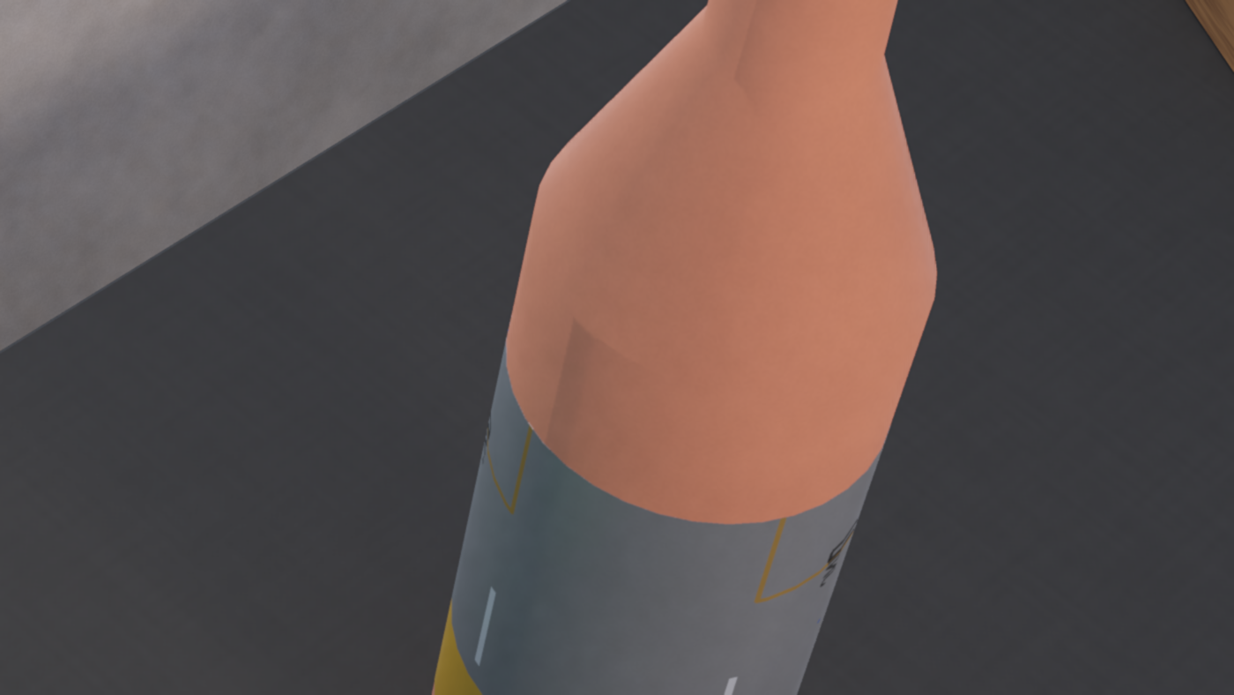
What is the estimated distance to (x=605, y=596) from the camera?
63.1cm

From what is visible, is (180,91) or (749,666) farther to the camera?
(180,91)

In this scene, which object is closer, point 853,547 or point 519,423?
point 519,423

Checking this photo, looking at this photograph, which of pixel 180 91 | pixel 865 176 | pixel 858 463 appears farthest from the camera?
pixel 180 91

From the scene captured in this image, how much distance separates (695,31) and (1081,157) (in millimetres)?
365

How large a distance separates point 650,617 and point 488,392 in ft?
0.66

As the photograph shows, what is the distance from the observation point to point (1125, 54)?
0.95 meters

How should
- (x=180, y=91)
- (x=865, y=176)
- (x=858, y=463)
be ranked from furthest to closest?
1. (x=180, y=91)
2. (x=858, y=463)
3. (x=865, y=176)

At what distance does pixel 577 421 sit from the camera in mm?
605

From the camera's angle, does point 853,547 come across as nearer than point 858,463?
No

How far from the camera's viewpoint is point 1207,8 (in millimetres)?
961

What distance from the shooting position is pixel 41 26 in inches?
41.52

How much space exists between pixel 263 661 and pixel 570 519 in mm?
159

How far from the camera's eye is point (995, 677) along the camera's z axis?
79.1 cm

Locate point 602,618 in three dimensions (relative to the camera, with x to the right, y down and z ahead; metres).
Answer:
(-0.003, 0.052, 0.636)

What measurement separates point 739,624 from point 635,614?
2.1 centimetres

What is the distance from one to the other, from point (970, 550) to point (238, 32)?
1.410 ft

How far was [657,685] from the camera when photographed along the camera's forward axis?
0.65m

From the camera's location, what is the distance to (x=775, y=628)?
0.65 meters

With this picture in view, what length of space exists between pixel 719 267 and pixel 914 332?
0.05 m

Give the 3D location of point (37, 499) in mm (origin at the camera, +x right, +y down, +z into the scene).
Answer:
(-137, 36, 779)

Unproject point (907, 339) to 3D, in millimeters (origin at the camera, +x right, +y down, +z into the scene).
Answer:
(53, -2, 599)

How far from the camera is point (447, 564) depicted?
786 millimetres
